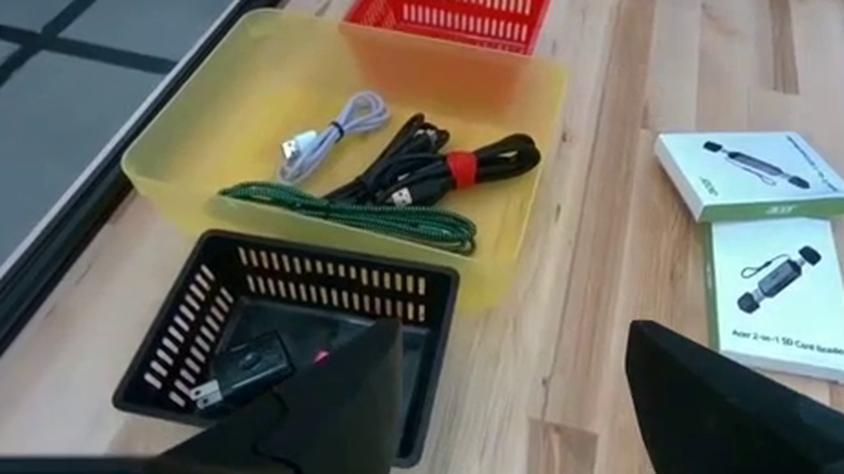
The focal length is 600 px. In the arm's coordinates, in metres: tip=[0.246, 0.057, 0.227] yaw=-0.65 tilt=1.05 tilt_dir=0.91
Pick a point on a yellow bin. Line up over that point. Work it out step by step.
Yellow bin: pixel (187, 138)
Going straight down, the gripper lands: below the picture
Error right in the picture ≈ -0.201 m
Error up in the picture ≈ 0.266 m
Picture right, in the arm's axes = (cos(yaw), sin(yaw)) = (cos(-0.65), sin(-0.65)) = (0.796, -0.605)
Picture up, in the arm's axes = (-sin(yaw), cos(yaw)) = (0.605, 0.796)
Move = error right · picture right + error up · picture up = -0.201 · (0.796, -0.605) + 0.266 · (0.605, 0.796) = (0.001, 0.333) m
Target = tip + move = (0.246, 0.057) + (0.001, 0.333) = (0.247, 0.390) m
Distance to move = √(0.001² + 0.333²) = 0.333 m
Already lined up (within 0.02 m)? 0.333 ≥ 0.02, so no
